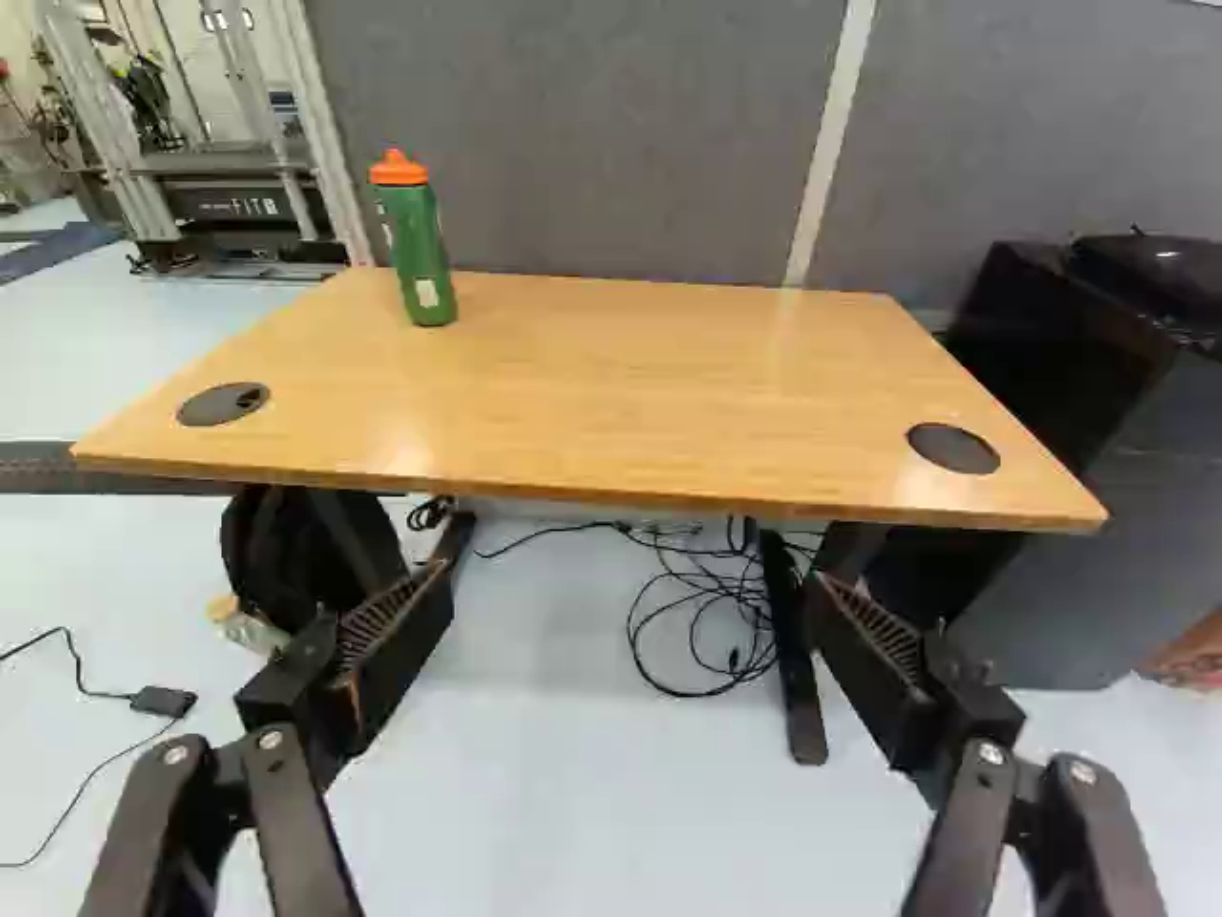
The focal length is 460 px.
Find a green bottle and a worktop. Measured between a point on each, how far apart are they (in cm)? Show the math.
Green bottle: at (419, 255), depth ≈ 63.2 cm
Worktop: at (631, 392), depth ≈ 57.8 cm
Offset in the image plane ≈ 35.7 cm
Depth offset = 63.2 − 57.8 = 5.4 cm
Straight-line distance = √(offset in the image plane² + depth offset²) = √(35.7² + 5.4²) = 36.1 cm
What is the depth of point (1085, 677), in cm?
94.9
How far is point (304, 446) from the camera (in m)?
0.47
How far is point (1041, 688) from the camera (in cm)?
97.9
